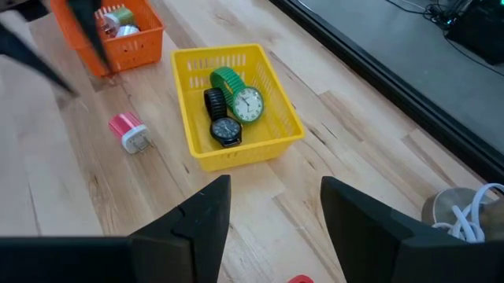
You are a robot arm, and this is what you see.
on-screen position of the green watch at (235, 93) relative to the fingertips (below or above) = above
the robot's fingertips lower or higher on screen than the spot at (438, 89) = lower
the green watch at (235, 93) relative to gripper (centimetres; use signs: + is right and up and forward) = -3.1, +0.5, +20.6
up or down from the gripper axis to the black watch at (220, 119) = down
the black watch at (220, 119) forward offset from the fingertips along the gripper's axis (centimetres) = 19.7
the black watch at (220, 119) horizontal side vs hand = left
